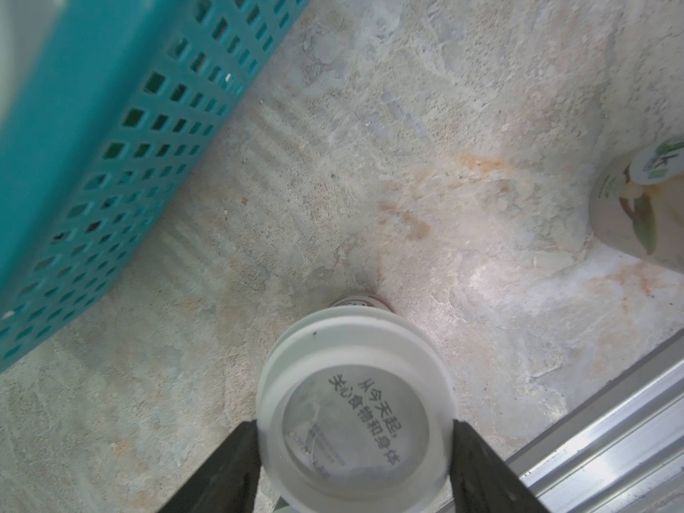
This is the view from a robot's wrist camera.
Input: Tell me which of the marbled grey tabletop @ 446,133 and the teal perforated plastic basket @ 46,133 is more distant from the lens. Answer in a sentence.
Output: For the marbled grey tabletop @ 446,133 versus the teal perforated plastic basket @ 46,133, the deeper object is the marbled grey tabletop.
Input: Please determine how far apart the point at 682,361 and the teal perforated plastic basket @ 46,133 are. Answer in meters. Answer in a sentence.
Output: Going straight from the point at 682,361 to the teal perforated plastic basket @ 46,133 covers 0.27 metres.
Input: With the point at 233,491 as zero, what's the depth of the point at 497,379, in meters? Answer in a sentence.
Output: Compared with the point at 233,491, the point at 497,379 is farther from the lens by 0.08 metres.
